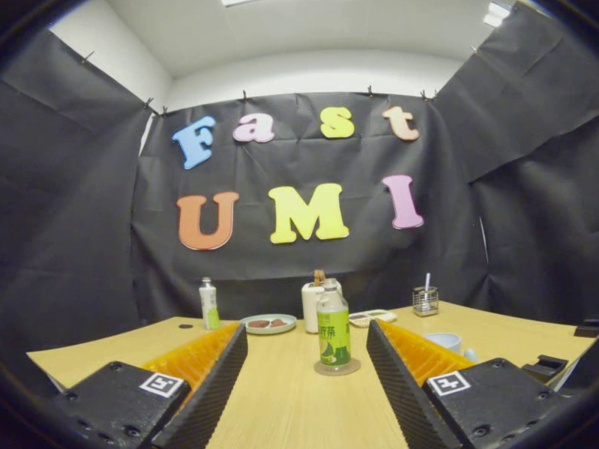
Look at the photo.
- I want to know how far the coaster located at [339, 370] is from the camera. (Unit: m) Tell me briefly.
- In camera coordinates, the coaster located at [339, 370] has a depth of 0.387 metres.
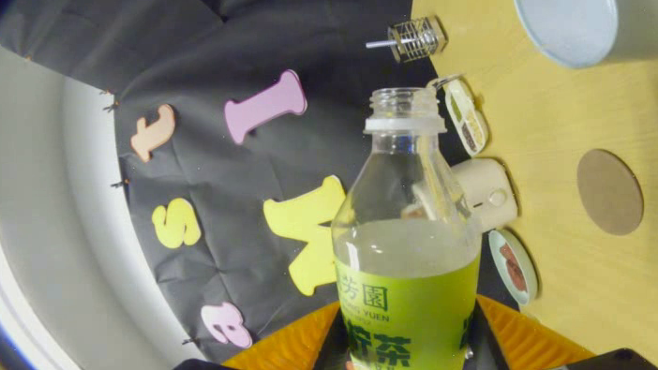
- I want to know how far the green label located at [406, 274] is from the camera. (Unit: m) Tell me briefly.
- In camera coordinates, the green label located at [406, 274] has a depth of 0.098 metres.
